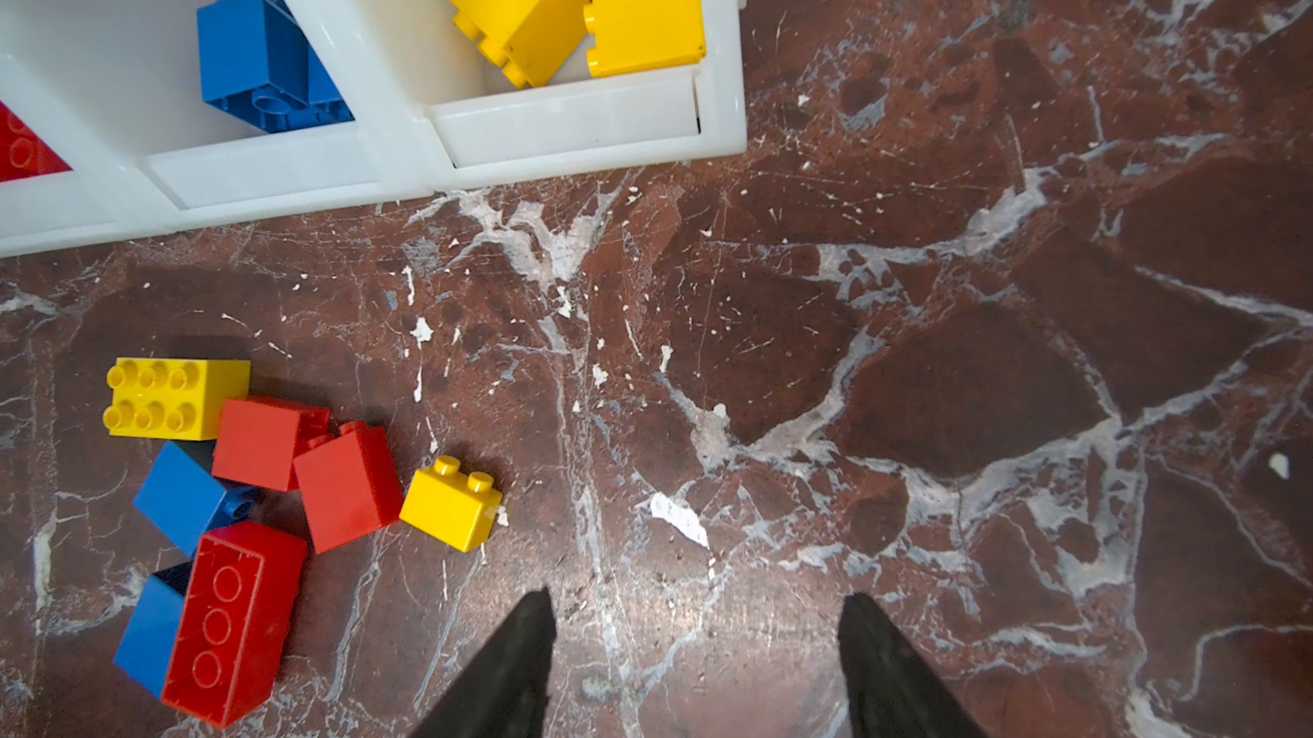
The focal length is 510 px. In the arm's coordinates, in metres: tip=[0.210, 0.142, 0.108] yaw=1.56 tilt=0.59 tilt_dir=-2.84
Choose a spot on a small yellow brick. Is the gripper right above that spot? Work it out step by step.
Small yellow brick: at (450, 505)
Where the gripper would land: (737, 491)
Error right in the image ≈ -0.109 m
Error up in the image ≈ -0.005 m
Image right, in the arm's axes = (cos(yaw), sin(yaw)) = (cos(1.56), sin(1.56)) = (0.011, 1.000)
Image up, in the arm's axes = (-sin(yaw), cos(yaw)) = (-1.000, 0.011)
Move = error right × image right + error up × image up = -0.109 × (0.011, 1.000) + (-0.005) × (-1.000, 0.011) = (0.004, -0.109) m
Target = tip + move = (0.210, 0.142) + (0.004, -0.109) = (0.214, 0.033) m
Length of the move = √(0.004² + (-0.109)²) = 0.109 m
Lined up (within 0.02 m)? 0.109 ≥ 0.02, so no
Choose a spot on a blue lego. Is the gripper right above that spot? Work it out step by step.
Blue lego: at (186, 502)
Where the gripper would land: (737, 491)
Error right in the image ≈ -0.233 m
Error up in the image ≈ -0.008 m
Image right, in the arm's axes = (cos(yaw), sin(yaw)) = (cos(1.56), sin(1.56)) = (0.011, 1.000)
Image up, in the arm's axes = (-sin(yaw), cos(yaw)) = (-1.000, 0.011)
Move = error right × image right + error up × image up = -0.233 × (0.011, 1.000) + (-0.008) × (-1.000, 0.011) = (0.005, -0.233) m
Target = tip + move = (0.210, 0.142) + (0.005, -0.233) = (0.215, -0.091) m
Length of the move = √(0.005² + (-0.233)²) = 0.233 m
Lined up (within 0.02 m)? 0.233 ≥ 0.02, so no
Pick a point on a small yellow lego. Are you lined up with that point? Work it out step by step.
Small yellow lego: at (171, 393)
Where the gripper would land: (737, 491)
Error right in the image ≈ -0.238 m
Error up in the image ≈ 0.035 m
Image right, in the arm's axes = (cos(yaw), sin(yaw)) = (cos(1.56), sin(1.56)) = (0.011, 1.000)
Image up, in the arm's axes = (-sin(yaw), cos(yaw)) = (-1.000, 0.011)
Move = error right × image right + error up × image up = -0.238 × (0.011, 1.000) + 0.035 × (-1.000, 0.011) = (-0.038, -0.238) m
Target = tip + move = (0.210, 0.142) + (-0.038, -0.238) = (0.172, -0.096) m
Length of the move = √((-0.038)² + (-0.238)²) = 0.241 m
Lined up (within 0.02 m)? 0.241 ≥ 0.02, so no
